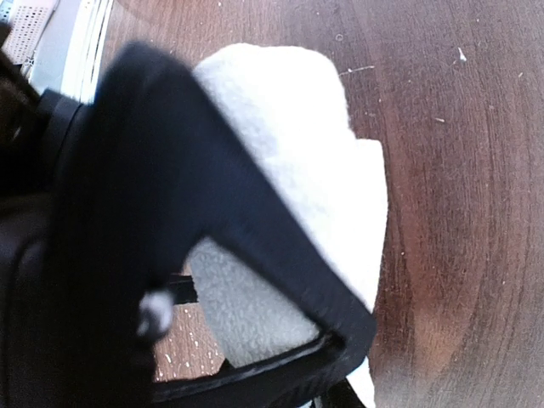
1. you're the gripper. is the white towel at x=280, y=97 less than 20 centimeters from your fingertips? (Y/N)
Y.
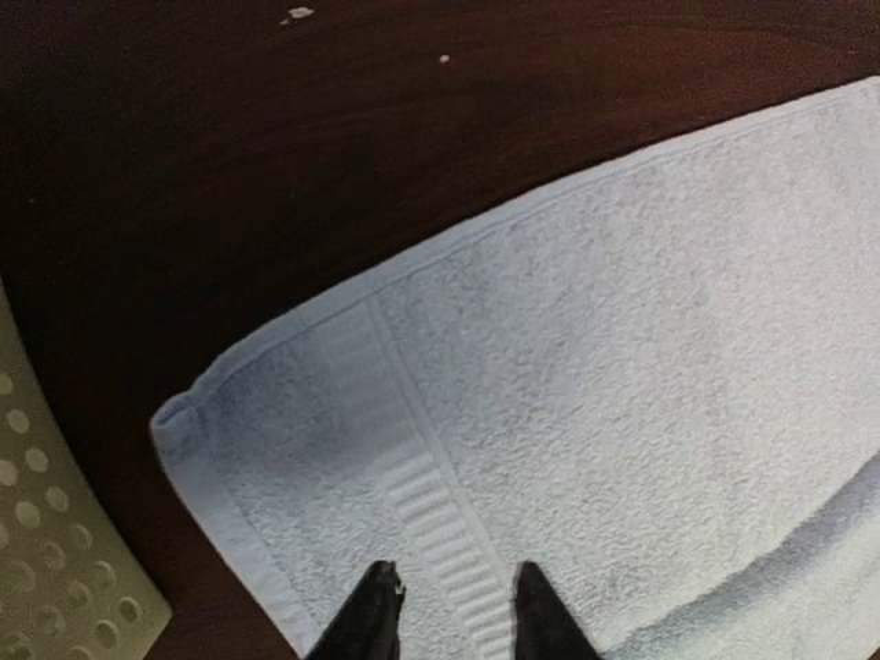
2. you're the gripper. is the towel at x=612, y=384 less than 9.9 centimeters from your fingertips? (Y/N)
Y.
